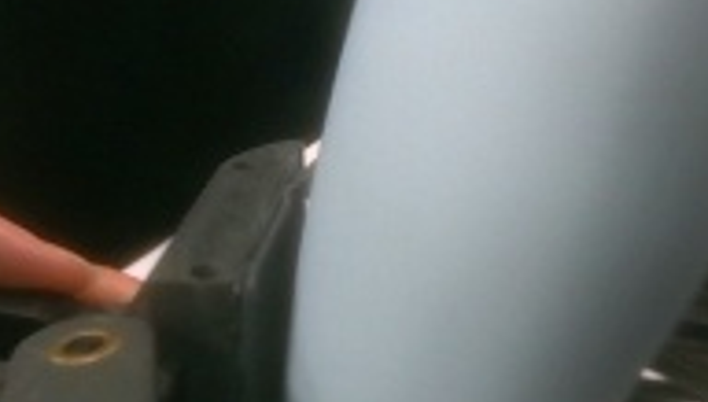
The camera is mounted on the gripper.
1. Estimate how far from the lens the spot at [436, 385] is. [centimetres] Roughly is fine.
6
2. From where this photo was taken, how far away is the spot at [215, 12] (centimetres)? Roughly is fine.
130
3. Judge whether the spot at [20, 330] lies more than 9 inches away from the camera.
Nope.
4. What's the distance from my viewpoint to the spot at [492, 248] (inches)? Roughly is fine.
2
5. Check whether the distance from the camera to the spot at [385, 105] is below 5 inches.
Yep.
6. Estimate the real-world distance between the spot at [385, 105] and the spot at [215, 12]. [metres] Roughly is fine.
1.29
